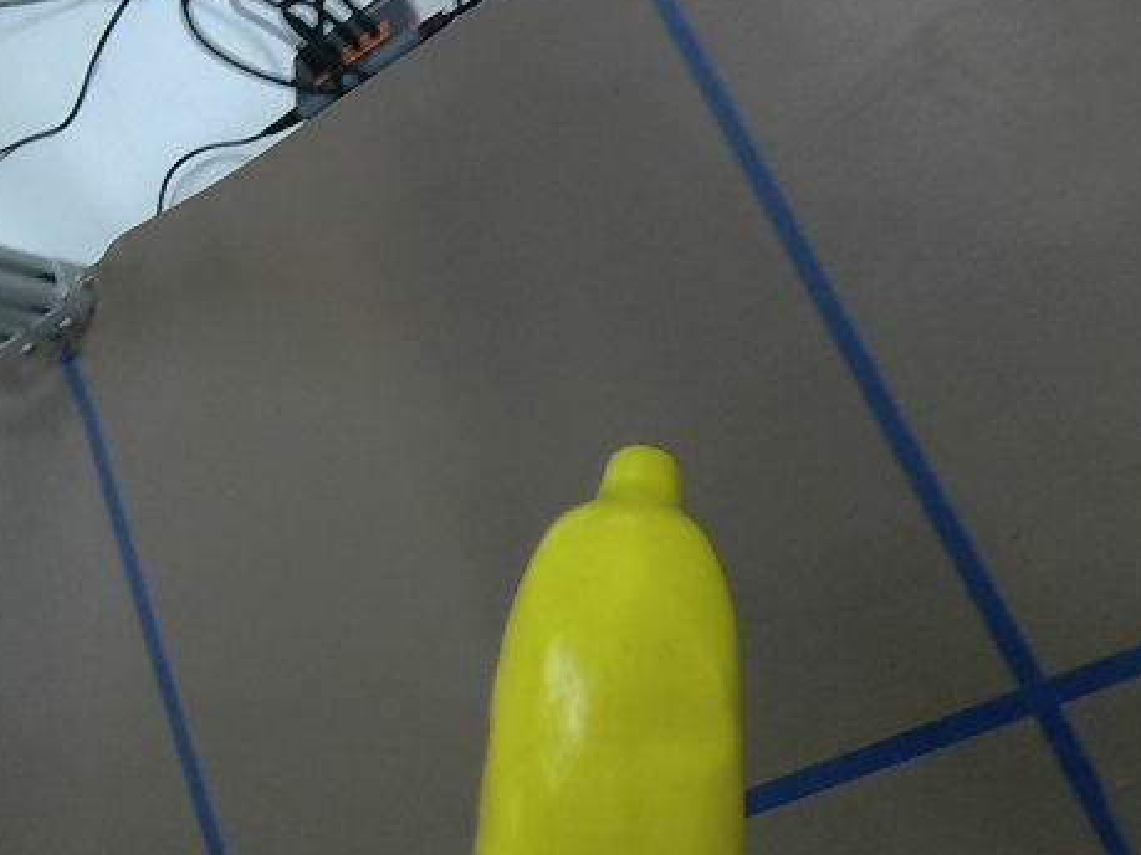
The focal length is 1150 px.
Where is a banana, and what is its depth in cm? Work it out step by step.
Pixel: (612, 774)
Edge pixels: (493, 692), (737, 692)
Size in pixels = 737 - 493 = 244 px
Real size ~ 2.8 cm
Depth = focal length * real size / size in pixels = 1150 * 2.8 / 244 = 13.2 cm
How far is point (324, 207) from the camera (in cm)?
61.6
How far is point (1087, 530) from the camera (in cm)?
43.4
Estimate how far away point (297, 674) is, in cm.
57.8
